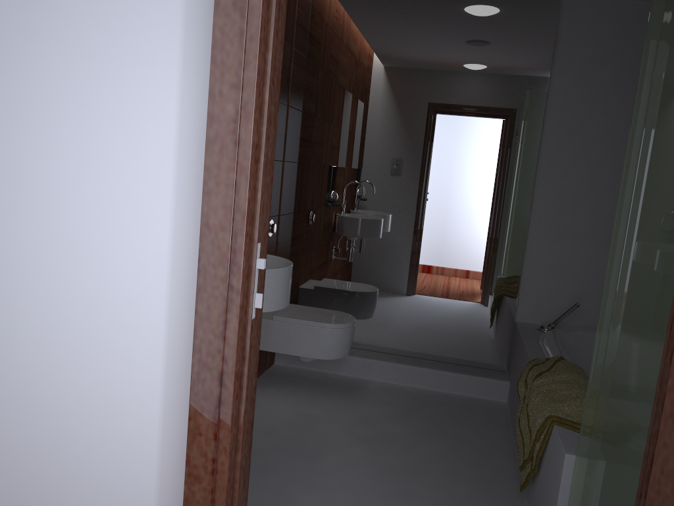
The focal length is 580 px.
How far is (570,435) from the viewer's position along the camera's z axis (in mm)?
1970

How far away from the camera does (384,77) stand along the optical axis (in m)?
3.51

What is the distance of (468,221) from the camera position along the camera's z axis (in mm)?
3514

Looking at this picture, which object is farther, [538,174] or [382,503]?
[538,174]

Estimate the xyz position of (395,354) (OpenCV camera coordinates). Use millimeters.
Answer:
(374, 642, 3707)

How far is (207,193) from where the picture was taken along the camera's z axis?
981mm

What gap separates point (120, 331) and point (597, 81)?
3.09m

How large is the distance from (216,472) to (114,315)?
13.7 inches

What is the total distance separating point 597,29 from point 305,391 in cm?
260

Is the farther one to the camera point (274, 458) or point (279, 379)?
point (279, 379)

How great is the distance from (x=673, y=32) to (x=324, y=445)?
209cm

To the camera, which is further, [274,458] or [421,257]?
[421,257]

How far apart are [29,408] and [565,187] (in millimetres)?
3036

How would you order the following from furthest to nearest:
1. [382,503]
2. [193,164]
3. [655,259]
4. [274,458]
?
[274,458]
[382,503]
[655,259]
[193,164]

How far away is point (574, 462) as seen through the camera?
6.00ft

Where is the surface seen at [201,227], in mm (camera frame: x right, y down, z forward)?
(-230, -43, 991)

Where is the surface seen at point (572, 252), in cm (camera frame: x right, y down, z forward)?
(138, -1, 343)

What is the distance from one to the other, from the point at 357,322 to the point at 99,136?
9.20 ft

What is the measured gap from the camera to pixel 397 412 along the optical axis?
3.14 m

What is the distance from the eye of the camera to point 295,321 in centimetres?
316

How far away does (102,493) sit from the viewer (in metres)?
1.16

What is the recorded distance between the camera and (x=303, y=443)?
8.83 ft

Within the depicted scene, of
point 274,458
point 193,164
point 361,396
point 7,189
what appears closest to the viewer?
point 193,164
